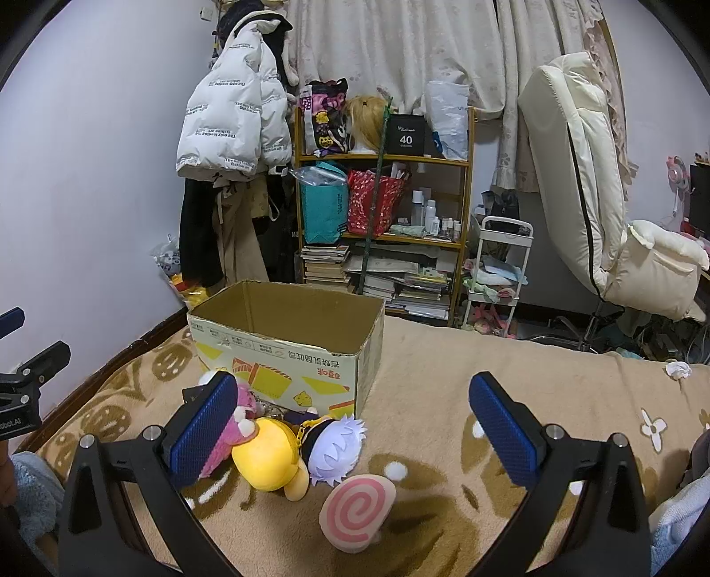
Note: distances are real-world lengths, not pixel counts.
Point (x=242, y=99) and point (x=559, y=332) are 165.3 cm apart.
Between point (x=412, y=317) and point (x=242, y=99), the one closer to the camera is point (x=242, y=99).
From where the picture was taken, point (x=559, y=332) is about 105.8 cm away.
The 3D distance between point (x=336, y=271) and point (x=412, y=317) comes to 39.3 cm.
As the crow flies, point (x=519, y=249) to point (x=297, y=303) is 101.6 cm.
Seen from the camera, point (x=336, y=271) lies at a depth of 116.2 cm.
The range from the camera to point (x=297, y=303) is 42.8 cm.
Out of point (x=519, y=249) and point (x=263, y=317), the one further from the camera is point (x=519, y=249).
